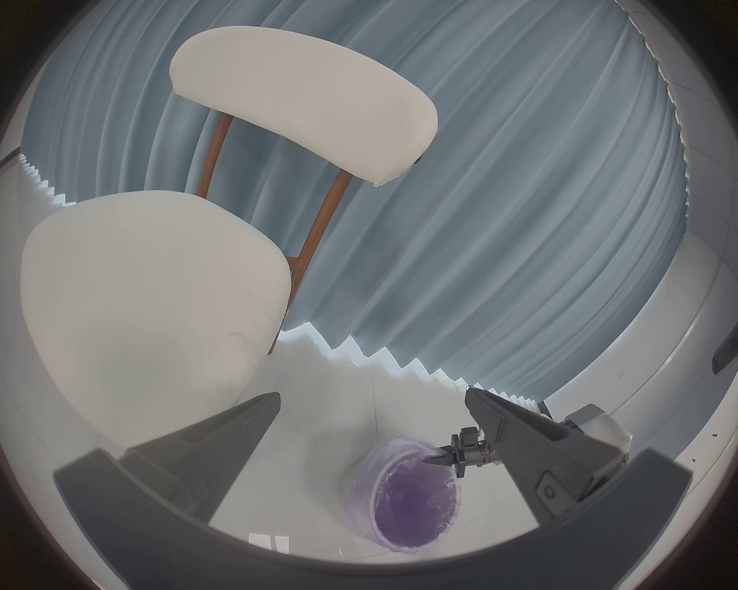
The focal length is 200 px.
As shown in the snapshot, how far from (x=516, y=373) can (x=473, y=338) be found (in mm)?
655

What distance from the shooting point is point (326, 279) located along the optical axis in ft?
2.173

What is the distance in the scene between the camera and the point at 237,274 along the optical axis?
0.758 ft

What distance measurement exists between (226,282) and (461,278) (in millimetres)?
729

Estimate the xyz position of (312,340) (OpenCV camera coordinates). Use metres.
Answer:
(-0.232, 0.186, 0.789)

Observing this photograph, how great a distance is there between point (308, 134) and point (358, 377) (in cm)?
79.7

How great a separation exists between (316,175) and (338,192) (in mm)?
212

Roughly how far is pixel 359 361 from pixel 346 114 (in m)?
0.845

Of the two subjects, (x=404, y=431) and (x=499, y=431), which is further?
(x=404, y=431)

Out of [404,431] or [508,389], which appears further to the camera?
[508,389]

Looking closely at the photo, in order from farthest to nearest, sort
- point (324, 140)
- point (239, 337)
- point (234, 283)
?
point (324, 140) → point (234, 283) → point (239, 337)

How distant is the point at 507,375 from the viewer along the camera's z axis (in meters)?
1.116

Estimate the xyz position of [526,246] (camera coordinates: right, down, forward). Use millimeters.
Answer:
(563, -175, 585)

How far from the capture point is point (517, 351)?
975 mm

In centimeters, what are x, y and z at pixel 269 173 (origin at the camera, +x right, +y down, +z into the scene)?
(-22.9, -28.1, 38.7)

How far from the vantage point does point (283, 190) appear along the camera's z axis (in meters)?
0.444

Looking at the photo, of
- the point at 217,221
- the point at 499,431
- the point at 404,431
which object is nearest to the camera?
the point at 499,431

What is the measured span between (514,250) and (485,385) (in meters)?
1.020

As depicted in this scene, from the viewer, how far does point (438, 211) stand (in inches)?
19.22

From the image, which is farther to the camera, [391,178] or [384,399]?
[384,399]

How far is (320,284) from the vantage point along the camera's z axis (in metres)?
0.663

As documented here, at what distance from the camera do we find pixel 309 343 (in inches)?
30.34

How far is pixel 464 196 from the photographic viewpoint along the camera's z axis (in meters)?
0.536
